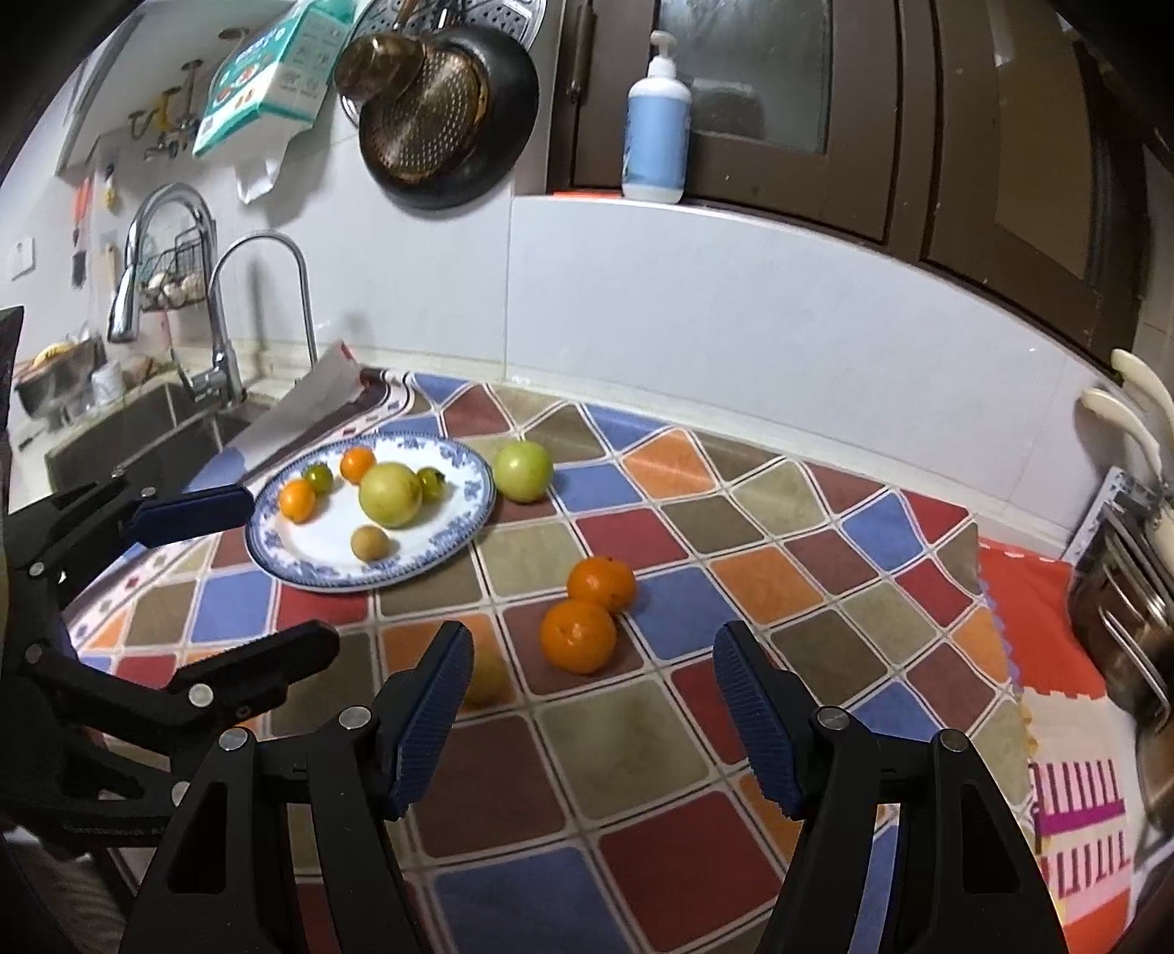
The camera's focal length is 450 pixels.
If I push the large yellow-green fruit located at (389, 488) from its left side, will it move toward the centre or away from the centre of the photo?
Toward the centre.
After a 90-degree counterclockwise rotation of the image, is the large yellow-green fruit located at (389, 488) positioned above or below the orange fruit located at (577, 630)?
Below.
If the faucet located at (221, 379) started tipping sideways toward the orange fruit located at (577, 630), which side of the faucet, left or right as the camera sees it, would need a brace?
Right.
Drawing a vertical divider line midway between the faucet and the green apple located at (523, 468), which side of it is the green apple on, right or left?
Right.
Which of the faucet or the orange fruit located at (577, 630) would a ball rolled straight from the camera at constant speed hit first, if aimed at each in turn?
The orange fruit.
